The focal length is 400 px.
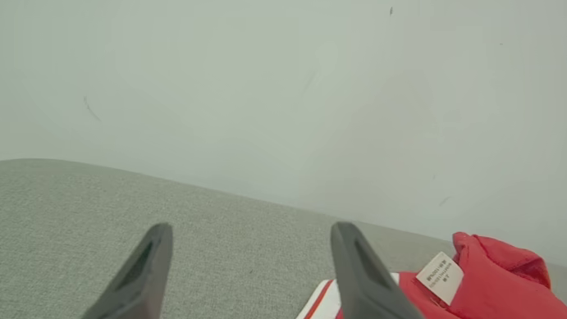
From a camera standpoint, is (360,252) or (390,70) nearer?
(360,252)

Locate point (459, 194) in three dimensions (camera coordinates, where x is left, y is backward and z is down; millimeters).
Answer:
(-269, -636, 56)

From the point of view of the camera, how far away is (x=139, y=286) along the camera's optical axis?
79 millimetres

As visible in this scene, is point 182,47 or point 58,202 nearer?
point 58,202

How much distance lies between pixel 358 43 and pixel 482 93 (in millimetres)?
189

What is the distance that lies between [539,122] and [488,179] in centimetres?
10.1

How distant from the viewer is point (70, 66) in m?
0.553

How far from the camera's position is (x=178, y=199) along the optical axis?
39.1cm

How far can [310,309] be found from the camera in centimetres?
26.3

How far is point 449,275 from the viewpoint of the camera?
269 millimetres

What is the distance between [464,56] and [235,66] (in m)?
0.308

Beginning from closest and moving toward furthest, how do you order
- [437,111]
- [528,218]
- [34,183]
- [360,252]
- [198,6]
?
[360,252] < [34,183] < [198,6] < [437,111] < [528,218]

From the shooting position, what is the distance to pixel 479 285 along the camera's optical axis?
0.907 feet

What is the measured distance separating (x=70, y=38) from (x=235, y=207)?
350 millimetres

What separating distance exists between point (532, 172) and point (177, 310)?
0.593 meters

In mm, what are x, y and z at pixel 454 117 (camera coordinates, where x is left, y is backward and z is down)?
(-240, -601, -57)

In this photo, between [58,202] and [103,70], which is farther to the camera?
[103,70]

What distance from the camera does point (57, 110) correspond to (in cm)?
56.6

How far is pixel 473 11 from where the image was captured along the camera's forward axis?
565mm

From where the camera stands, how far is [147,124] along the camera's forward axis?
58.0 cm

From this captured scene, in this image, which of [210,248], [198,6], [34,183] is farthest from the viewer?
[198,6]

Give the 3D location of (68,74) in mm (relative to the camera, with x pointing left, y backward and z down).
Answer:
(305, -556, -122)

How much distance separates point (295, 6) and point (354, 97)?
14.4 centimetres
